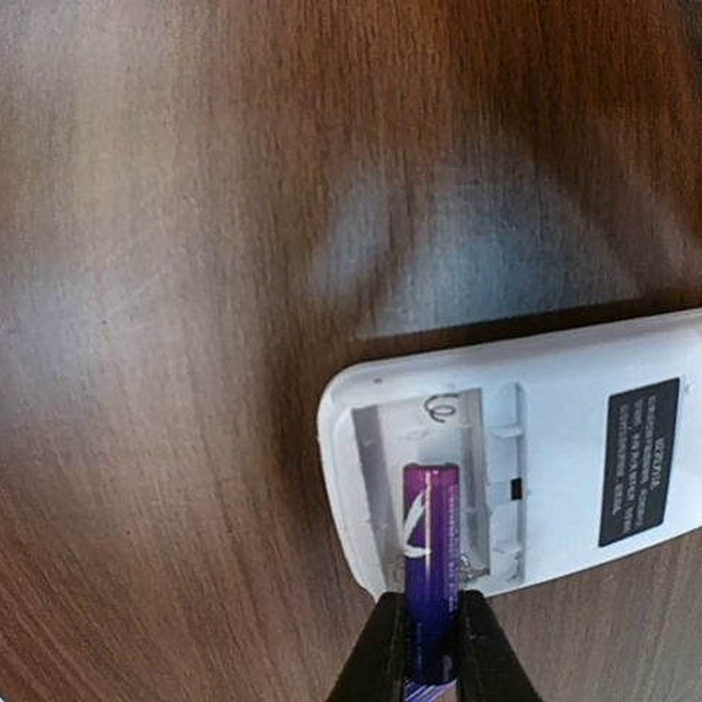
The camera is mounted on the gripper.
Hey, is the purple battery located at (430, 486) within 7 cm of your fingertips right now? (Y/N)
Y
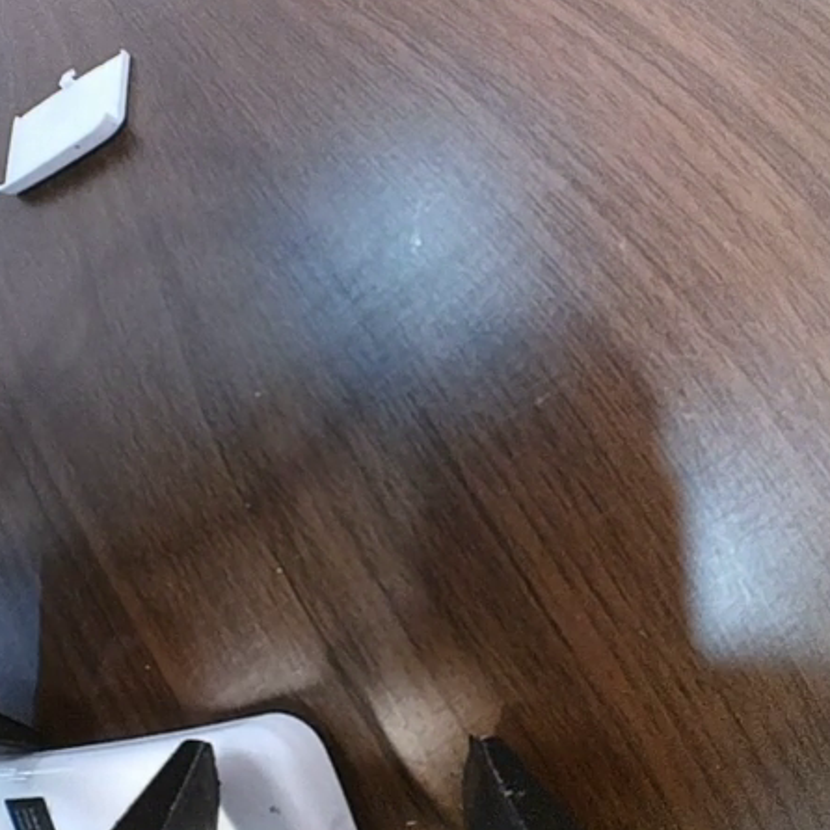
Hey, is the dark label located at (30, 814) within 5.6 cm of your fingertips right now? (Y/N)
N
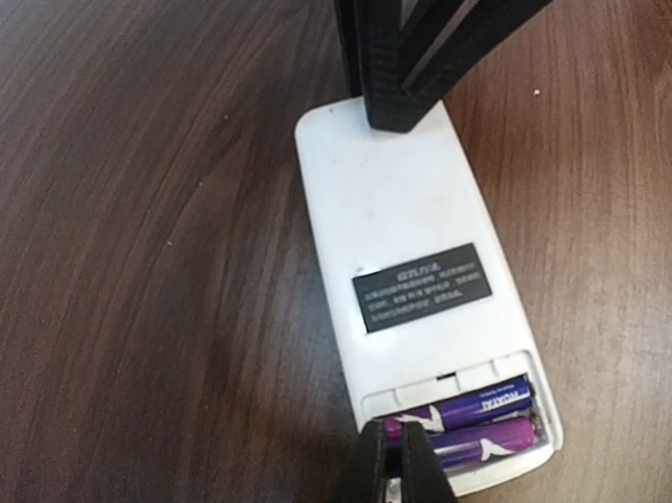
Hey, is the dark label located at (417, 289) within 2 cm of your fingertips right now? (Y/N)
N
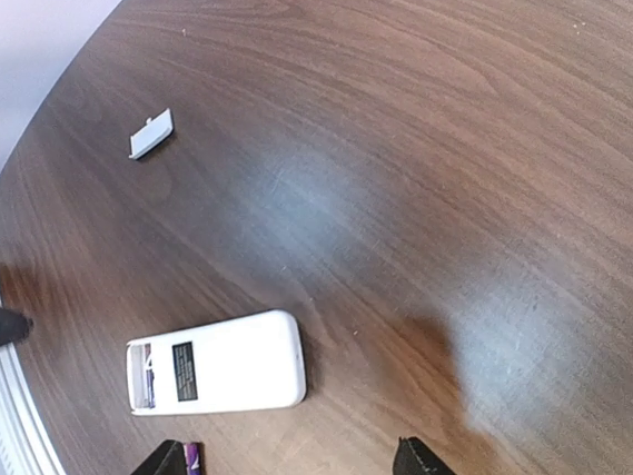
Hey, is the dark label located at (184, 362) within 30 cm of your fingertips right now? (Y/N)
Y
